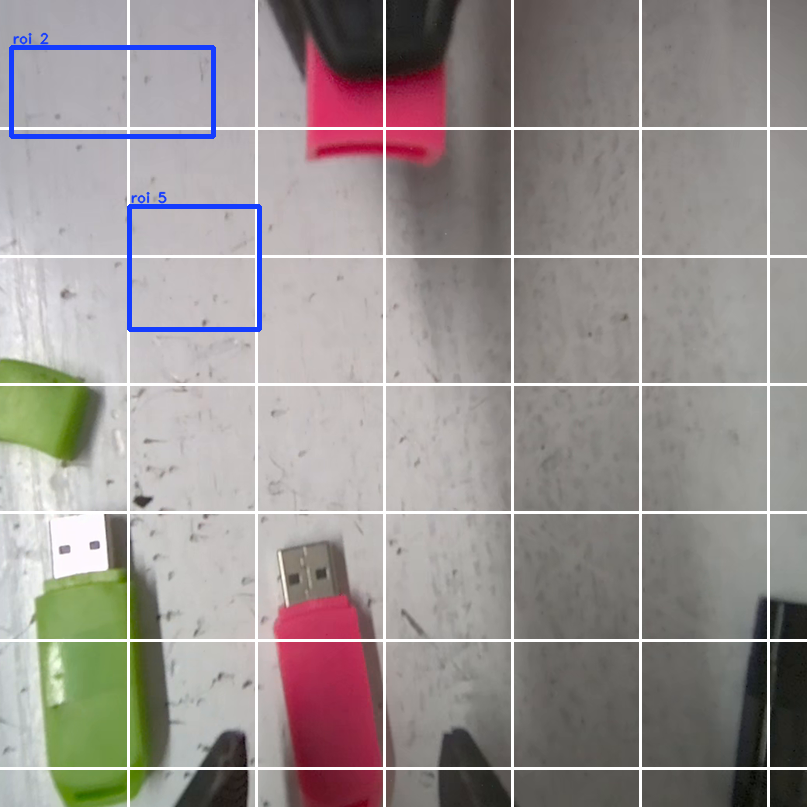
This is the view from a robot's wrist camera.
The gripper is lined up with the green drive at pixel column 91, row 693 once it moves 5 centimetres to the left and 0 centimetres up.
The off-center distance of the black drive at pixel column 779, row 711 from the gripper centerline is 10 centimetres to the right.
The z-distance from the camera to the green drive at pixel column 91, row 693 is 11 centimetres.
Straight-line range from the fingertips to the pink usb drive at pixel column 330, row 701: 2 centimetres.
